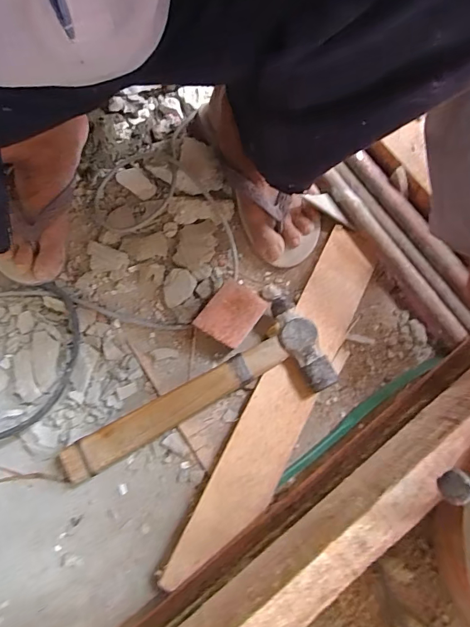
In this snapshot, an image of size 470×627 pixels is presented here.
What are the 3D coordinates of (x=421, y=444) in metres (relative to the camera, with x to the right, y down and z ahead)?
(0.152, 0.106, 0.322)

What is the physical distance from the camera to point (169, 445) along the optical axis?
447mm

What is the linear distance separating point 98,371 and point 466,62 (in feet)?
1.42

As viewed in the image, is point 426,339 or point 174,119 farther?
point 174,119

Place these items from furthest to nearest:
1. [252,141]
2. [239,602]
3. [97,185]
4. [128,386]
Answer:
[97,185]
[128,386]
[252,141]
[239,602]

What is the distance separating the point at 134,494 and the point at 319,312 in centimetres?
29.5

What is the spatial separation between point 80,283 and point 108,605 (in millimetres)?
355

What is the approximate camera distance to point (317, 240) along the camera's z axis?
1.664 ft

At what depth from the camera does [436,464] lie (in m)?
0.31

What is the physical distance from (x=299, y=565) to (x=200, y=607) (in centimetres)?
10.2

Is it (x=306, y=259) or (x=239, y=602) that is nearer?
(x=239, y=602)

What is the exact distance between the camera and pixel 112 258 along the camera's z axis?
0.49 m

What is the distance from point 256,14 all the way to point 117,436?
0.38 m

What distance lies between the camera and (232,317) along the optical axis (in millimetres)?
444

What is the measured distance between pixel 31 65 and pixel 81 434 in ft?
1.21

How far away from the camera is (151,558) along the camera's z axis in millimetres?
417

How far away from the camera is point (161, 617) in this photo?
0.36 m

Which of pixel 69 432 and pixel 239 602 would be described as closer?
pixel 239 602

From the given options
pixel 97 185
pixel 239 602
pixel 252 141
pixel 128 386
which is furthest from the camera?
pixel 97 185

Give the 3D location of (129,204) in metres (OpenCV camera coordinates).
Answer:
(-0.138, -0.143, 0.518)

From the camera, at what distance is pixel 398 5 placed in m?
0.16

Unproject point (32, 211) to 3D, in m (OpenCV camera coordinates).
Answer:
(-0.247, -0.124, 0.481)

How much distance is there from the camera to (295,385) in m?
0.45
